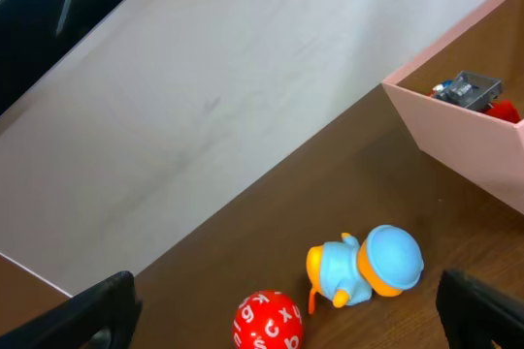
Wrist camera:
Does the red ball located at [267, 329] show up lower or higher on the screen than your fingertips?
The red ball located at [267, 329] is lower in the photo.

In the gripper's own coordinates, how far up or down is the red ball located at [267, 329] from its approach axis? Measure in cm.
Move 15.8 centimeters down.

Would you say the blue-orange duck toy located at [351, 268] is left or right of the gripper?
Right.

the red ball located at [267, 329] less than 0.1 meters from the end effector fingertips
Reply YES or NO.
NO

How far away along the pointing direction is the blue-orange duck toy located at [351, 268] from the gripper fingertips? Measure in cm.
Around 14.2 centimeters to go.

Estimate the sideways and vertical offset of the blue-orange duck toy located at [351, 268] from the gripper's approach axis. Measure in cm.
Move 5.4 centimeters right and 12.3 centimeters down.

